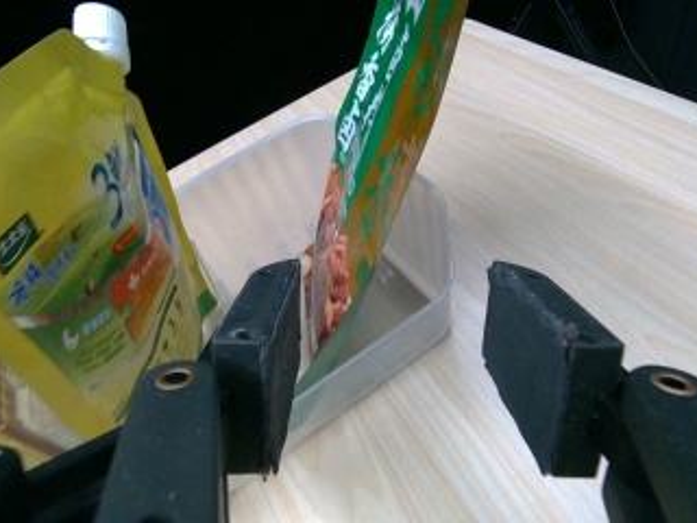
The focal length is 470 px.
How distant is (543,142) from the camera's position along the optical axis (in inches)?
14.24

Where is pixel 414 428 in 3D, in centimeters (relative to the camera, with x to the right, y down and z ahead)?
(3.5, 8.8, 24.9)

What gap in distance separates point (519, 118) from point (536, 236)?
0.426ft

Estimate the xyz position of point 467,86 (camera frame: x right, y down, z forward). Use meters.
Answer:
(0.110, -0.162, 0.437)

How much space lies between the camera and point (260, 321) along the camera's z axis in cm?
7.8

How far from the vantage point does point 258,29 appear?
809mm

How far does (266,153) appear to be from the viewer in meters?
0.299

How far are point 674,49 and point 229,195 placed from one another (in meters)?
1.257

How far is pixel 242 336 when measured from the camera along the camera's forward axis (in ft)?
0.243

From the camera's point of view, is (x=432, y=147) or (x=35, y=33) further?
(x=35, y=33)

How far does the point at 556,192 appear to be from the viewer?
1.072 ft

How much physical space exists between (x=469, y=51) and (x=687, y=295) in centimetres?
32.4

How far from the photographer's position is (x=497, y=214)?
32.9cm

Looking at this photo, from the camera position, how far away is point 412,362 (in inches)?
10.77

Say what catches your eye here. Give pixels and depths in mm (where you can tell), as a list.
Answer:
- clear plastic tub [399,317]
- yellow spouted pouch [72,260]: 161 mm
- green-topped snack bag [377,164]

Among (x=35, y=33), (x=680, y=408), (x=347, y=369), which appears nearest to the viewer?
(x=680, y=408)

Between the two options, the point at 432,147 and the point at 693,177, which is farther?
the point at 432,147

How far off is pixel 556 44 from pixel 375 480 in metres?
1.369
